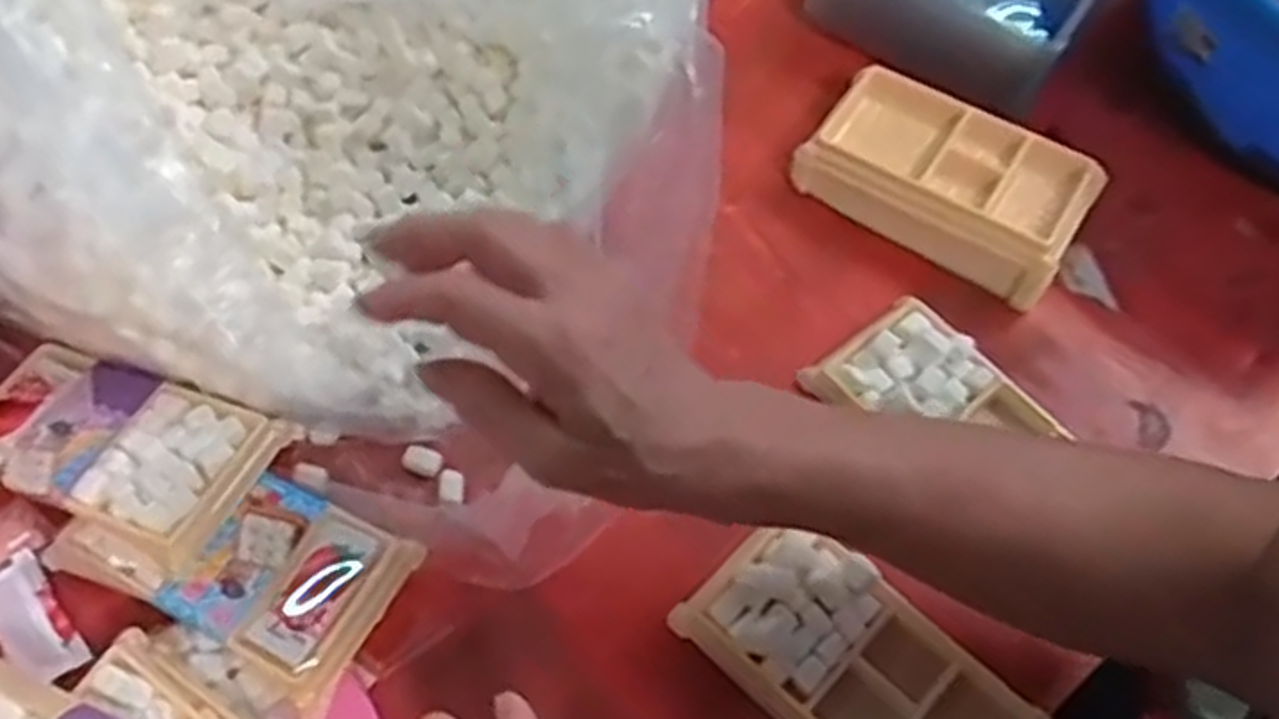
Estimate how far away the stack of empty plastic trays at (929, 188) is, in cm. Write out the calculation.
Edge pixels: (830, 111), (1070, 242)
Actual size ~ 14.2 cm
Size in the image = sqrt((1070 - 830)**2 + (242 - 111)**2) = 273 px
Focal length ~ 1110 px
Depth = focal length * actual size / size in the image = 1110 * 14.2 / 273 = 57.7 cm
